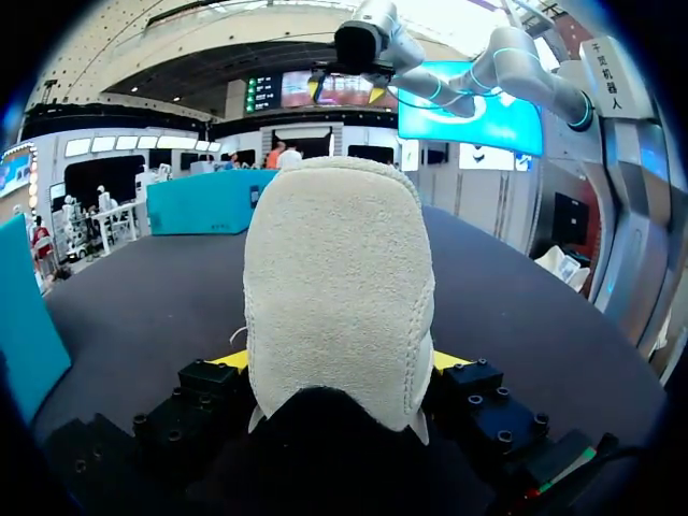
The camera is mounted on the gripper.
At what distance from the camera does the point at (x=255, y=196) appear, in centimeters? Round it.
Roughly 52 centimeters
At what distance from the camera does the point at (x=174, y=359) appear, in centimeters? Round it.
Roughly 13 centimeters
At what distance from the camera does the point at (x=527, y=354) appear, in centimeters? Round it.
Roughly 14 centimeters
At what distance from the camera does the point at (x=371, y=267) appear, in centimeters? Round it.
Roughly 6 centimeters
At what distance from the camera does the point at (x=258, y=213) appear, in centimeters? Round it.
Roughly 6 centimeters
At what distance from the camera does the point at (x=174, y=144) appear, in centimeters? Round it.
Roughly 443 centimeters
